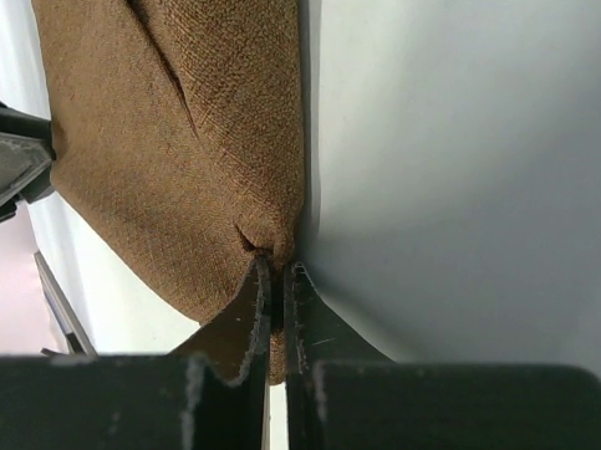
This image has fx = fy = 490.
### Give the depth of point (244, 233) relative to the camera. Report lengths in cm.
Roughly 15.6 centimeters.

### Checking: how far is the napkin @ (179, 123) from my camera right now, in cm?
About 17.0 centimeters from the camera.

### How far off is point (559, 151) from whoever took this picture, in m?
0.087 meters, roughly.

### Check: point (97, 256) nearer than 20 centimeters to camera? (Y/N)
N

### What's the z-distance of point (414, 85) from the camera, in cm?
Roughly 10.6 centimeters.

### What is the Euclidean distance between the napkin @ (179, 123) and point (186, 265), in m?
My estimate is 0.061 meters.

